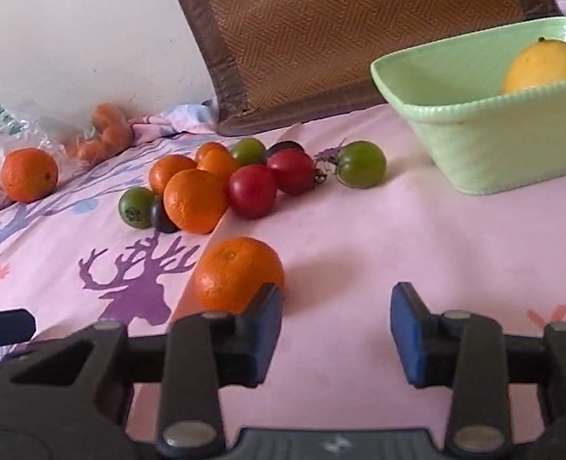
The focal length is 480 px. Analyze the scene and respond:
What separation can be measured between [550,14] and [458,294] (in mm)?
397

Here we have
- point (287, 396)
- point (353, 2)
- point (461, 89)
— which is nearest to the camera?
point (287, 396)

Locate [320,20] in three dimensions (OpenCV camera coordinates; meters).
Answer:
(0.037, -0.223, 0.491)

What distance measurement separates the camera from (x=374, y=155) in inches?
10.80

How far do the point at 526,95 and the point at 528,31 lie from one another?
189 mm

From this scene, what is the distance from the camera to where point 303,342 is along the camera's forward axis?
189 millimetres

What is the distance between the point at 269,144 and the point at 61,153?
0.916 ft

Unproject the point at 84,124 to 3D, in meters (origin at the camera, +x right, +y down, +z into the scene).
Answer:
(-0.282, -0.142, 0.641)

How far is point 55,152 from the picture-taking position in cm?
53.3

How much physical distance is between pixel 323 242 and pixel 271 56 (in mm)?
348

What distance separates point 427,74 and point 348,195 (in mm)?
133

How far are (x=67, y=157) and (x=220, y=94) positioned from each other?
0.668 feet

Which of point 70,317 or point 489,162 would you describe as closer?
point 489,162

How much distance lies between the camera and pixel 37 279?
0.321 metres

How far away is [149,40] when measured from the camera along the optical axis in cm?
56.8

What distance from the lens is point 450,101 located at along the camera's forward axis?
0.345m

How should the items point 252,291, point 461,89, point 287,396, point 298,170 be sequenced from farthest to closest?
point 461,89 > point 298,170 > point 252,291 > point 287,396

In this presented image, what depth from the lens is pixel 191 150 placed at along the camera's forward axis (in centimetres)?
48.8

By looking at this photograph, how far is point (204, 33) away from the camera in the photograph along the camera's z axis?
1.764 ft

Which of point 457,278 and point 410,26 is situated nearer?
point 457,278

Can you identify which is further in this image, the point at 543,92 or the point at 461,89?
the point at 461,89

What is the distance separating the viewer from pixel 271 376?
0.180 meters

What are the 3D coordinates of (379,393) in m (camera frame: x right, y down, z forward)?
(0.031, 0.056, 0.157)
